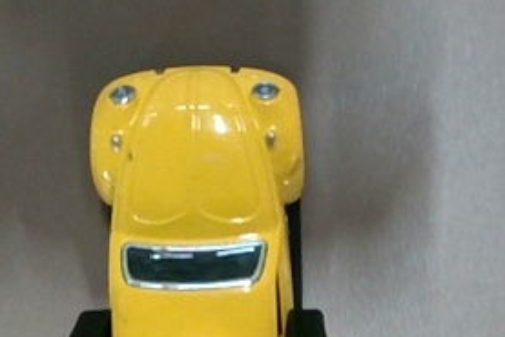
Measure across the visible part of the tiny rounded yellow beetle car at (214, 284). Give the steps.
Physical span ≈ 3.7 cm
Edge pixels: (110, 291), (292, 279)
Span in pixels = √((292 - 110)² + (291 - 279)²) = 182 px
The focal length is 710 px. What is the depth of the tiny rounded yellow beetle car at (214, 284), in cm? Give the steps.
Depth = focal length × physical span / span in pixels = 710 × 3.7 / 182 = 14.4 cm
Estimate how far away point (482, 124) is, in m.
0.165
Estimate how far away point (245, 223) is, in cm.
14.2
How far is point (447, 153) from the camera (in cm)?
16.6
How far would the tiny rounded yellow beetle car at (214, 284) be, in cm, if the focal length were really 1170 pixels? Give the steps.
Depth = focal length × physical span / span in pixels = 1170 × 3.7 / 182 = 23.8 cm
